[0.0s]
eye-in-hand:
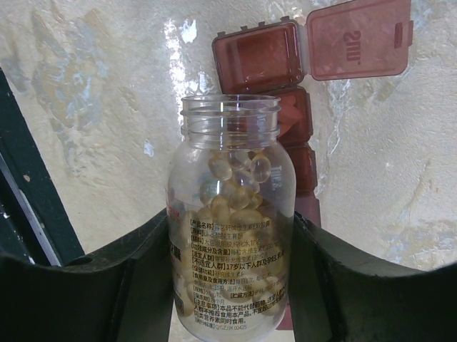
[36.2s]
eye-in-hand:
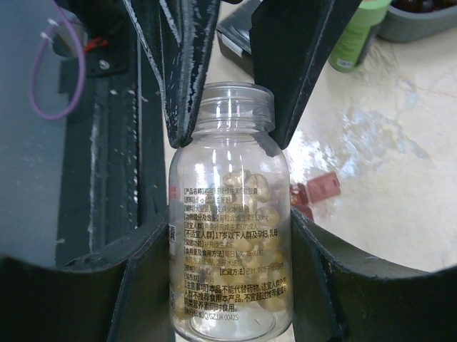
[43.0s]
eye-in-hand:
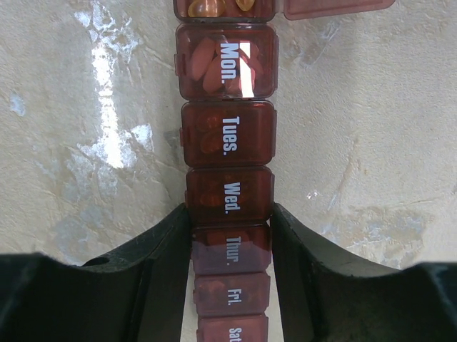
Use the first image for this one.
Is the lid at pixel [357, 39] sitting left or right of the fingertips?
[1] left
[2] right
[2]
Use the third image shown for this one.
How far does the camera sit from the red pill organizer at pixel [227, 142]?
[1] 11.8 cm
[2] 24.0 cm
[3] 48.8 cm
[1]
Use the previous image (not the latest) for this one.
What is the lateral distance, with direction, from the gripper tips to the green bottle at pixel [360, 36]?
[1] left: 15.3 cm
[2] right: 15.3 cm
[2]
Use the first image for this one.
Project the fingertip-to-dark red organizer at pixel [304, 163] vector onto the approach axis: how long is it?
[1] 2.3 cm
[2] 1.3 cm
[2]
